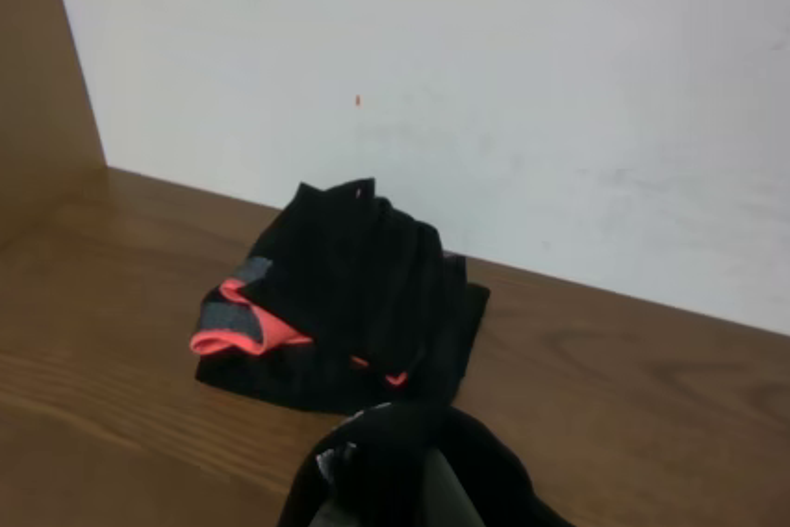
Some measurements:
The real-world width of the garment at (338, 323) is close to 23.3 cm.
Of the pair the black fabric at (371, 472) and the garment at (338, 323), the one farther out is the garment.
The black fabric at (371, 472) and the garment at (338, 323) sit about 41.2 cm from each other.
